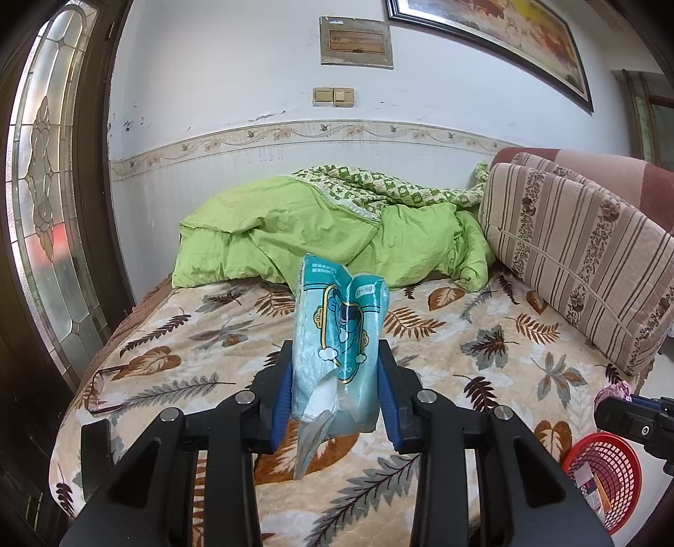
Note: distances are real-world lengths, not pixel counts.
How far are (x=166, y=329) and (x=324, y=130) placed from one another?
926 mm

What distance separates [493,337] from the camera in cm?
51.9

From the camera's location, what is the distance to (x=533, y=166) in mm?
664

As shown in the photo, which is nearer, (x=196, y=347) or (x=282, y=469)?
(x=282, y=469)

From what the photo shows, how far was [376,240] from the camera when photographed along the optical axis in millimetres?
817

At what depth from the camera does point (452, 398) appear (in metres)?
0.376

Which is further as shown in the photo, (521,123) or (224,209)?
(521,123)

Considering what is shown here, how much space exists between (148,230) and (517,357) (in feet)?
4.687

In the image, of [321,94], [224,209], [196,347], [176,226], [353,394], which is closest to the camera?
[353,394]

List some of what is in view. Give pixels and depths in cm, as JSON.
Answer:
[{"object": "teal tissue pack", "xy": [337, 337], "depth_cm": 10.4}]

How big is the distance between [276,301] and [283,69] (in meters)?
0.965

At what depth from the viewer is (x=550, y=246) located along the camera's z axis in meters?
0.544

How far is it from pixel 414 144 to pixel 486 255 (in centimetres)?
59.7

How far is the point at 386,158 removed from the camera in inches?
40.04

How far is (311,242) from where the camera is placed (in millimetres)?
732

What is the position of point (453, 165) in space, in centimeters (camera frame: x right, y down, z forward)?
(56.1, -55.4, 106.4)

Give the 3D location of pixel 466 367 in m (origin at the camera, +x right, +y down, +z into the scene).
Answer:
(0.256, 0.171, 0.442)

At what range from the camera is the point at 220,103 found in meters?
0.825
